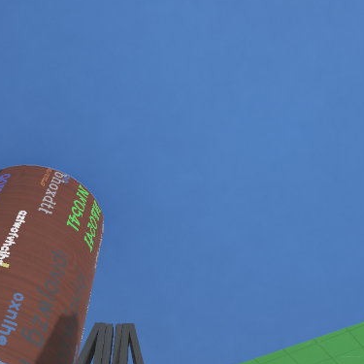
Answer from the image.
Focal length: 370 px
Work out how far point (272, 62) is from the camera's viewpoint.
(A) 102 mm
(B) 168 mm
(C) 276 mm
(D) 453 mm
B
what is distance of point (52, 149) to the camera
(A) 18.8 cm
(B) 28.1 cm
A
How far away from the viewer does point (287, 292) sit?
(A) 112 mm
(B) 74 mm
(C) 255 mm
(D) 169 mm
C
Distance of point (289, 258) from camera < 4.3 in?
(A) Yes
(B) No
B
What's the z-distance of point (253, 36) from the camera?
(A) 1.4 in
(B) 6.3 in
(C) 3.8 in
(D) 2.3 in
B
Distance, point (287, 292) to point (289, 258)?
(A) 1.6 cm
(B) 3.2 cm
B
